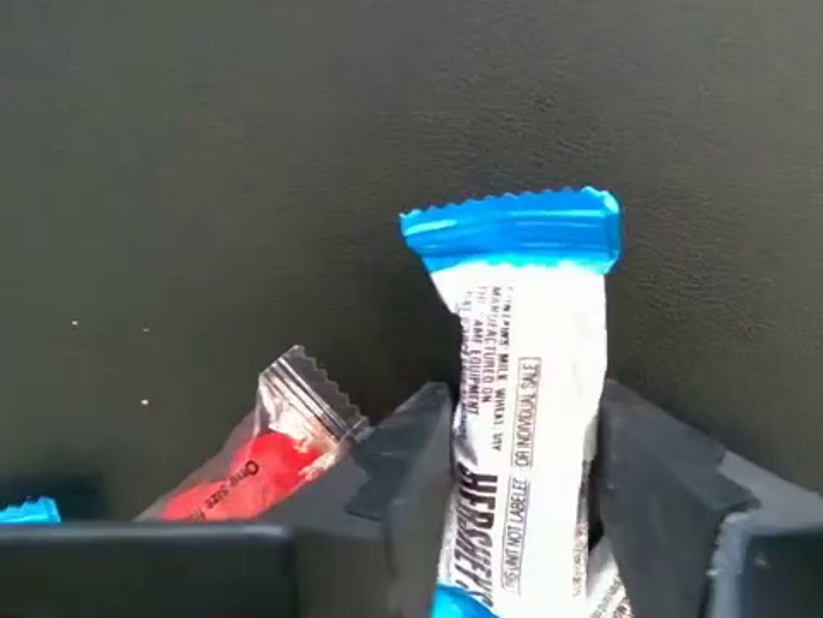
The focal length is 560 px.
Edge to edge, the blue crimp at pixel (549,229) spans 1.0 cm.
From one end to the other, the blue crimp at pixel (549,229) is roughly 3.3 cm.
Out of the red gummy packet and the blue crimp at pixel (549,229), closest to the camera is the blue crimp.
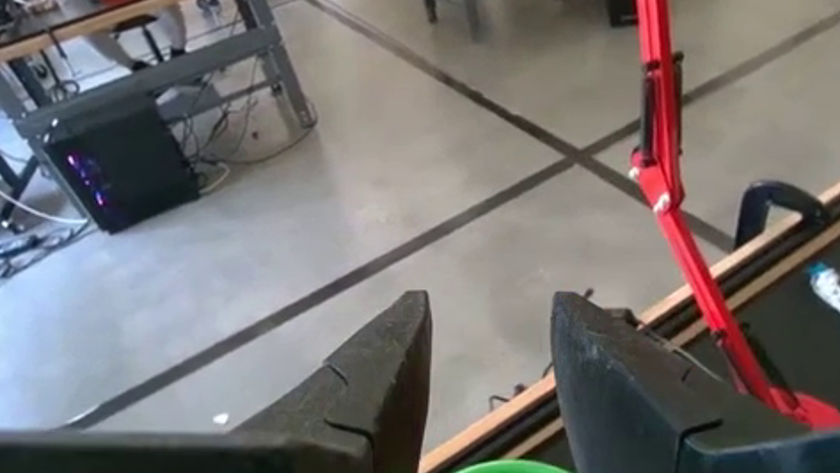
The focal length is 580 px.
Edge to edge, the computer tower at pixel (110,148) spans 49.9 cm.
